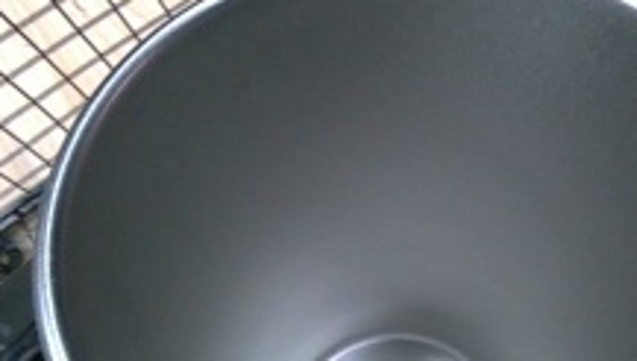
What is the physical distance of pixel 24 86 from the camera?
0.259 meters

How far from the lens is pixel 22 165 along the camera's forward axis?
241 millimetres

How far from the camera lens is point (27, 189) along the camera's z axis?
23.4 cm

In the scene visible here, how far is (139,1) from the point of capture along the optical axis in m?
0.269

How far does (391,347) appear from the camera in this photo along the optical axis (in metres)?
0.124
